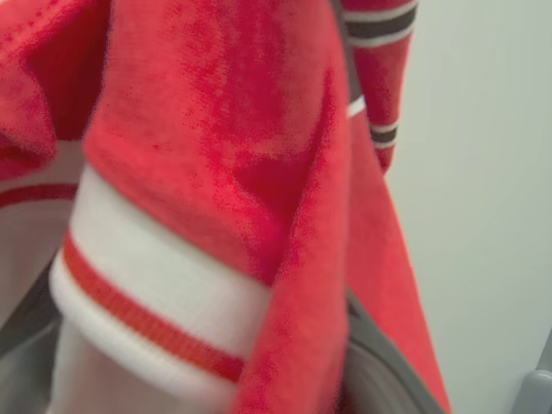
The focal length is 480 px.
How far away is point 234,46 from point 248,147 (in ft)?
0.05

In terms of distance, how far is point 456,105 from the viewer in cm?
61.9

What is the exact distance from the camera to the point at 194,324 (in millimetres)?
74

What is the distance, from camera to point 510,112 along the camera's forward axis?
2.004 feet

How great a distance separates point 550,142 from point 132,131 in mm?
637

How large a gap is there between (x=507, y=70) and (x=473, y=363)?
0.38 metres

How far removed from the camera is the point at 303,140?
7.8 cm

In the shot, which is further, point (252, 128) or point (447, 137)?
point (447, 137)

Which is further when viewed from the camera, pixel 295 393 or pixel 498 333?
pixel 498 333

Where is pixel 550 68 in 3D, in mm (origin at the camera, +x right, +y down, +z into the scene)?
(298, -152, 590)

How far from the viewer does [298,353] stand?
0.07m

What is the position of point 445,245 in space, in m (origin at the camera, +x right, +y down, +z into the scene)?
(0.214, 0.051, 0.669)

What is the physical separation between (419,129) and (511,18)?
0.15m

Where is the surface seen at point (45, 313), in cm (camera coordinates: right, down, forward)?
(-4.0, 1.9, 7.7)

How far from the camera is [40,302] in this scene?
0.08 m

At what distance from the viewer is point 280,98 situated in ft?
0.25

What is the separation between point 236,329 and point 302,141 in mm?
32

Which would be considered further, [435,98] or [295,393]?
[435,98]

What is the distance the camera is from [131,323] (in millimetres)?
71

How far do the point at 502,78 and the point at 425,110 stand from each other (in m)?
0.09

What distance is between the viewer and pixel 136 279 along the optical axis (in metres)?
0.07
